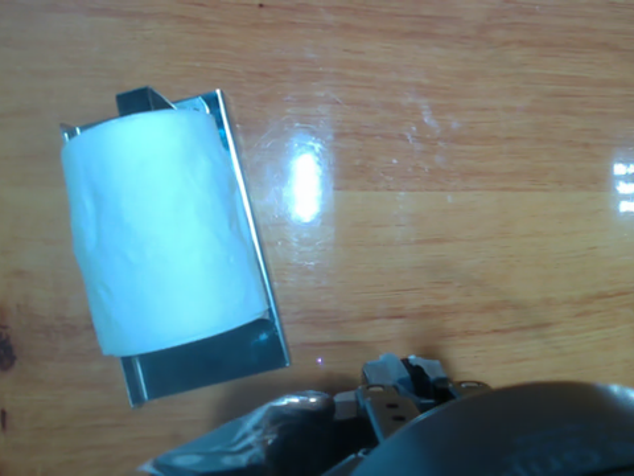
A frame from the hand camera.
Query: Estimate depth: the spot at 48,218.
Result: 0.380 m
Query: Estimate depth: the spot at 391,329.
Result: 0.393 m
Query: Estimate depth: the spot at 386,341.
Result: 0.393 m
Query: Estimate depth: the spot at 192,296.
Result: 0.276 m
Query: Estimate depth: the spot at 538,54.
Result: 0.411 m
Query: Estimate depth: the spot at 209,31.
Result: 0.395 m
